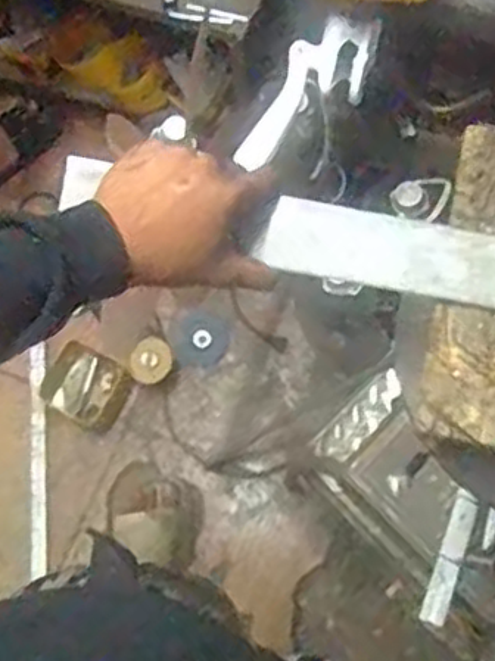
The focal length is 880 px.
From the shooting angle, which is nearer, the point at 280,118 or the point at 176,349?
the point at 280,118

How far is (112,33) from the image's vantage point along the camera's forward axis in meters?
1.438

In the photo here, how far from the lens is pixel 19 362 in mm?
1572

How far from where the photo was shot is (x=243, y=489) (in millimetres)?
1516

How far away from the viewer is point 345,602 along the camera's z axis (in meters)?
1.440

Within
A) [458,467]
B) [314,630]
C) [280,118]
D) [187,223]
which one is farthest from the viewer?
[314,630]

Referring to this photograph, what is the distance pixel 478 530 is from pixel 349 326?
40.0 centimetres

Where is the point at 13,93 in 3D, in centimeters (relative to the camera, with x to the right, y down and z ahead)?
(-46.9, -47.5, 173.3)

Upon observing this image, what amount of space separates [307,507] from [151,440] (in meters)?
0.292

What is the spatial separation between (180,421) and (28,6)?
75.5 centimetres

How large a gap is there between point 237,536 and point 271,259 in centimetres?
99.5

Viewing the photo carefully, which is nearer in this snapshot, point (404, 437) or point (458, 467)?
point (458, 467)

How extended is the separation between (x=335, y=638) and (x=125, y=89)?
97.3 centimetres

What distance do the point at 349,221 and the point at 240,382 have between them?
1.028 m

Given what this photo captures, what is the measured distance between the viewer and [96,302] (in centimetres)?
54.6

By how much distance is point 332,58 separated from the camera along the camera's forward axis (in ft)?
3.211

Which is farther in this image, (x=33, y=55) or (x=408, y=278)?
(x=33, y=55)

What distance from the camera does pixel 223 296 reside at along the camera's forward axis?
1.619 metres

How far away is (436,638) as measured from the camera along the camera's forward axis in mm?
1423

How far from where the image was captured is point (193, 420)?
1.570 m

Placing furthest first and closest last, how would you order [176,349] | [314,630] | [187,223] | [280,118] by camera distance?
[176,349] > [314,630] > [280,118] > [187,223]

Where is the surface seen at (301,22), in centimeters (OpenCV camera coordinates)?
(8.5, -48.7, 133.8)

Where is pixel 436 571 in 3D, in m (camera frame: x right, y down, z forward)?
(0.200, 0.251, 0.964)
